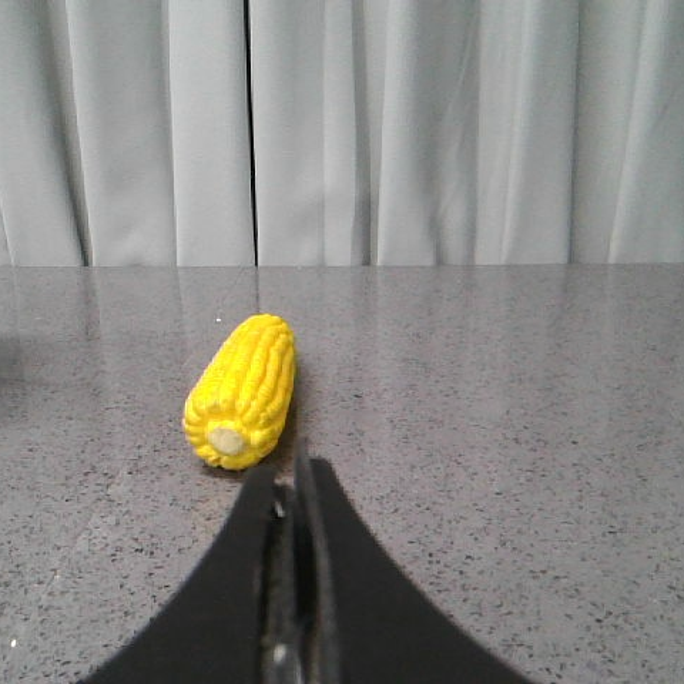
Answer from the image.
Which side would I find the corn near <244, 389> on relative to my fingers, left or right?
I'd say left.
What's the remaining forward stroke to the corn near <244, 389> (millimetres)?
About 220 millimeters.
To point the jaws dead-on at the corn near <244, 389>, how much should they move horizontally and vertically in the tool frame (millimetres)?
Move the gripper 21 millimeters to the left and 83 millimeters down.
